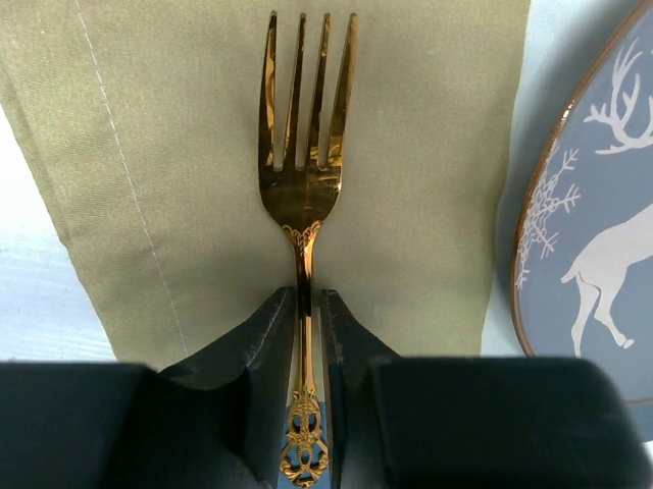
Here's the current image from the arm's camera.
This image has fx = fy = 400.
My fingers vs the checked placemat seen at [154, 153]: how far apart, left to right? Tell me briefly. Roughly 4.2 centimetres left.
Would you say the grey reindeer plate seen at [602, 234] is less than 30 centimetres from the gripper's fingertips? yes
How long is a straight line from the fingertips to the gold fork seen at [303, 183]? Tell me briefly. Approximately 4.6 centimetres.
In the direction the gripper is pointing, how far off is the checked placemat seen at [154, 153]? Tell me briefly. About 1.0 centimetres, forward only.
